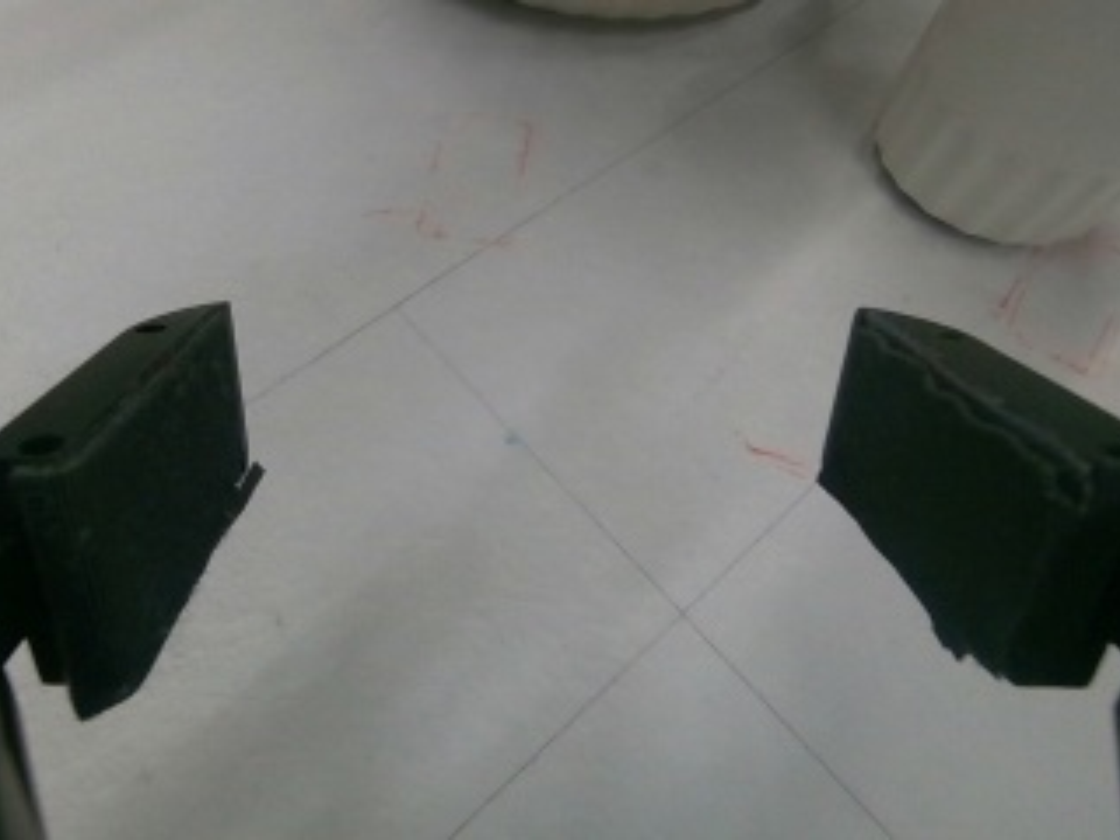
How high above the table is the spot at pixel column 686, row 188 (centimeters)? approximately 0.0 centimeters
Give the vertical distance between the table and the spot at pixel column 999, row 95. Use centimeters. approximately 4.0 centimeters
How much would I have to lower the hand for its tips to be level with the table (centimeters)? approximately 5.3 centimeters
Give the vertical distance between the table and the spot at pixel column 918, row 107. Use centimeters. approximately 2.4 centimeters
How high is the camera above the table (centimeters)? approximately 14.8 centimeters
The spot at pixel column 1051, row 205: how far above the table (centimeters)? approximately 2.1 centimeters
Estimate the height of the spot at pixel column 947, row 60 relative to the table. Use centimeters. approximately 3.7 centimeters
